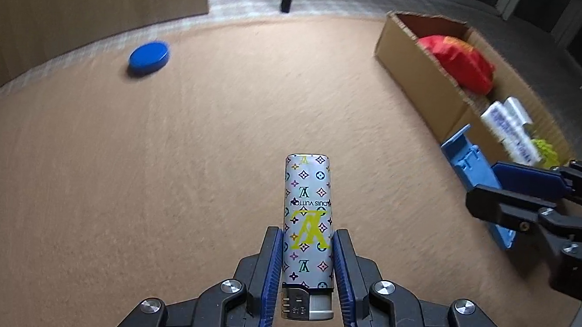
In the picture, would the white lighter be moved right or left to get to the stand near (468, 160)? Right
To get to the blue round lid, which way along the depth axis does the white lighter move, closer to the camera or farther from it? Farther
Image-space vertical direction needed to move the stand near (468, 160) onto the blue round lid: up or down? Up
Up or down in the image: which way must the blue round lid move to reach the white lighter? Down
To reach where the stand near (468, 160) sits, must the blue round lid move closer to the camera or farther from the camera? Closer
